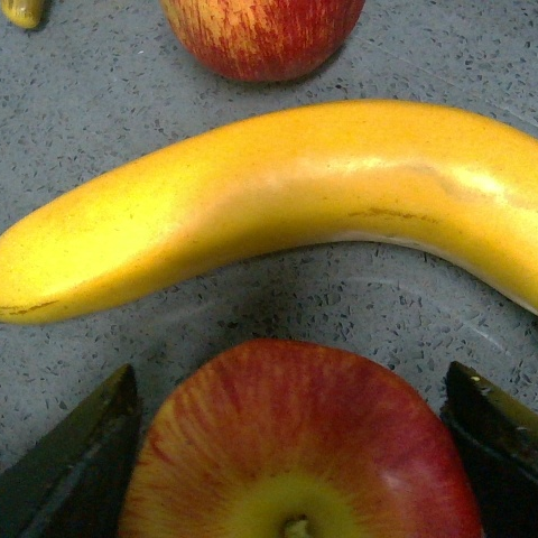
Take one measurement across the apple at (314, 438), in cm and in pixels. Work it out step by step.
True size ≈ 5.2 cm
Edge pixels: (146, 438), (451, 438)
Apparent size = 451 - 146 = 305 px
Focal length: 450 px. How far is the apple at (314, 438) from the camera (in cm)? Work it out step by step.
Depth = focal length * true size / apparent size = 450 * 5.2 / 305 = 7.7 cm
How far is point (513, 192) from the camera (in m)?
0.11
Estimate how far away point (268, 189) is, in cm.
11.9
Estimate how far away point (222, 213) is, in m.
0.12
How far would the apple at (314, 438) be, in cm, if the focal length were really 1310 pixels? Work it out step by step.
Depth = focal length * true size / apparent size = 1310 * 5.2 / 305 = 22.3 cm
